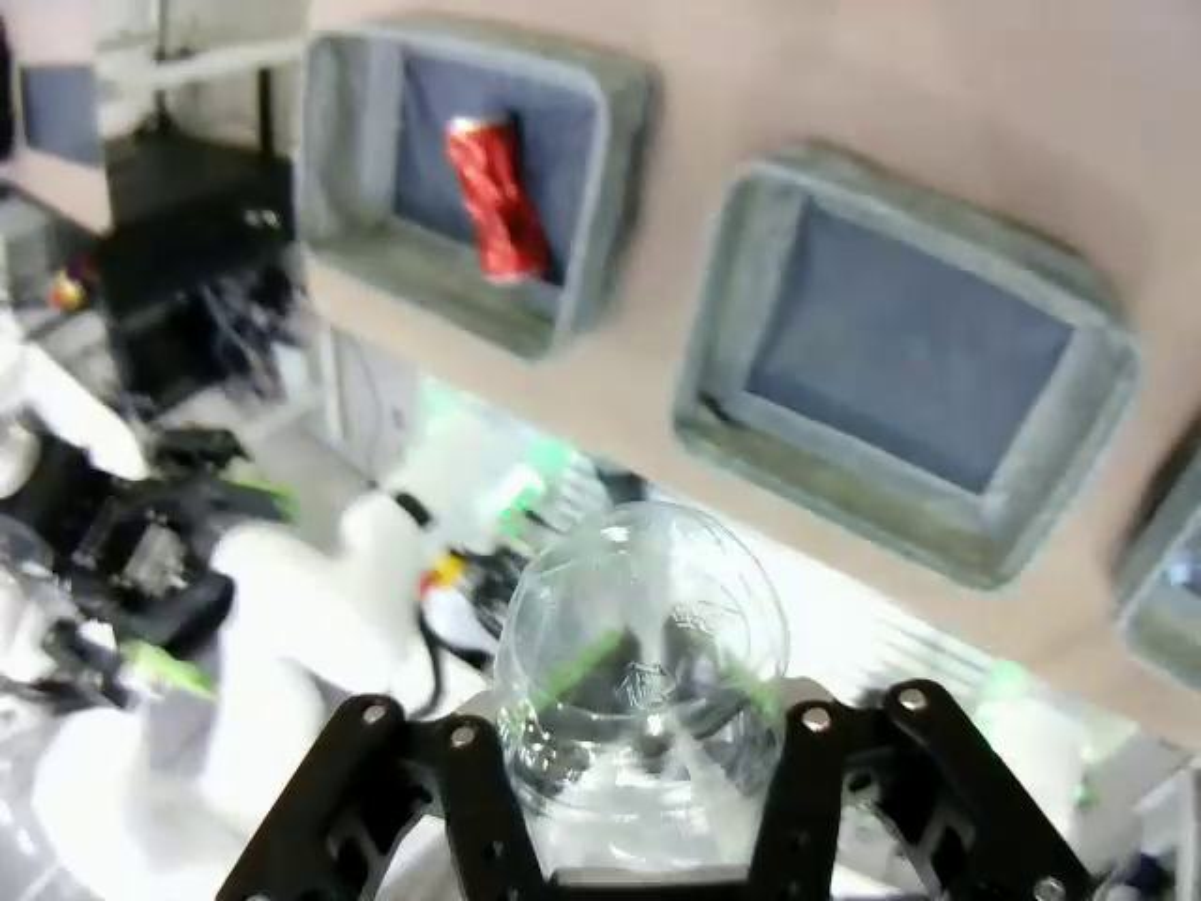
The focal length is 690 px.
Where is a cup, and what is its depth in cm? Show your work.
Location: (638, 657)
Opposite edges: (490, 692), (787, 692)
Apparent span = 787 − 490 = 297 px
Real span ≈ 5.1 cm
Depth = focal length × real span / apparent span = 690 × 5.1 / 297 = 11.8 cm
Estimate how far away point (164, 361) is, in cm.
222.9
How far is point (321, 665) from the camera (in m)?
0.651
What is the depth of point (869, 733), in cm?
10.3
